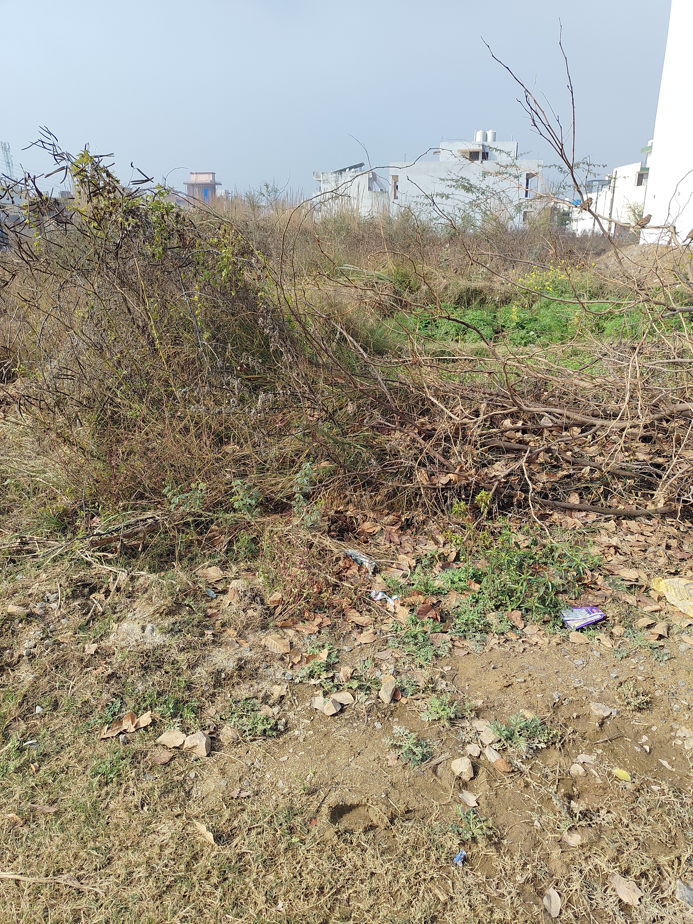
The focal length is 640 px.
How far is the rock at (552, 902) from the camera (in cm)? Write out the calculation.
Opposite edges: (546, 892), (559, 913)
True size ≈ 5.8 cm
Apparent size = √((559 - 546)² + (913 - 892)²) = 25 px
Distance = focal length × true size / apparent size = 640 × 5.8 / 25 = 148.5 cm
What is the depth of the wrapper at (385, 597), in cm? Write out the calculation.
Opposite edges: (370, 593), (398, 602)
True size ≈ 13.2 cm
Apparent size = √((398 - 370)² + (602 - 593)²) = 29 px
Distance = focal length × true size / apparent size = 640 × 13.2 / 29 = 291.3 cm
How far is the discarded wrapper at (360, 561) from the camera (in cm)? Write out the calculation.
Opposite edges: (346, 548), (374, 570)
True size ≈ 16.7 cm
Apparent size = √((374 - 346)² + (570 - 548)²) = 36 px
Distance = focal length × true size / apparent size = 640 × 16.7 / 36 = 296.9 cm
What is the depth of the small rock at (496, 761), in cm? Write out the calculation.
Opposite edges: (484, 748), (510, 772)
True size ≈ 10.5 cm
Apparent size = √((510 - 484)² + (772 - 748)²) = 35 px
Distance = focal length × true size / apparent size = 640 × 10.5 / 35 = 192.0 cm
